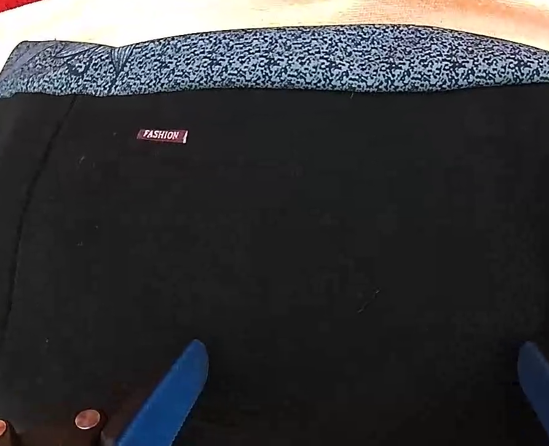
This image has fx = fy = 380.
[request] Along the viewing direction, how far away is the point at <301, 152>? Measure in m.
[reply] The point at <301, 152> sits about 0.15 meters away.
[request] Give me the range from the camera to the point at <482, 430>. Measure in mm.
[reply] Maybe 95 millimeters.
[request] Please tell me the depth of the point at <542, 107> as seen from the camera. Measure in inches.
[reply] Close to 5 inches.
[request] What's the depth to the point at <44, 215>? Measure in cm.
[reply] Depth: 18 centimeters.
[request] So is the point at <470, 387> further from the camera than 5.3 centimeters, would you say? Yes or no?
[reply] Yes
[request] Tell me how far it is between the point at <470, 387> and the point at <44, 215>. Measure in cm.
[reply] Around 21 centimeters, point to point.
